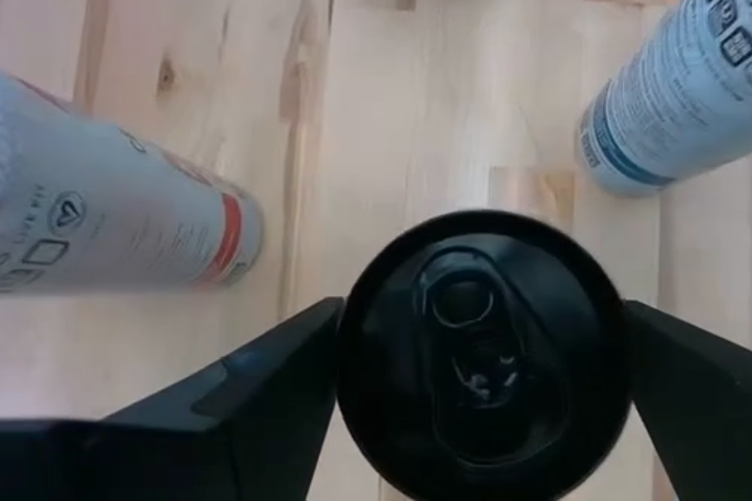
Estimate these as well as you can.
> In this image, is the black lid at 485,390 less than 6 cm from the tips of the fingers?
Yes.
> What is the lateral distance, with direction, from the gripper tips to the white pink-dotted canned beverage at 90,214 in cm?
9.7 cm left.
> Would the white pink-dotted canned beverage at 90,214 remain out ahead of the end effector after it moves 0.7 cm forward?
Yes.
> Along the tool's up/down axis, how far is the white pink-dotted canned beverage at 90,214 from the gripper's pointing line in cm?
1.9 cm up.
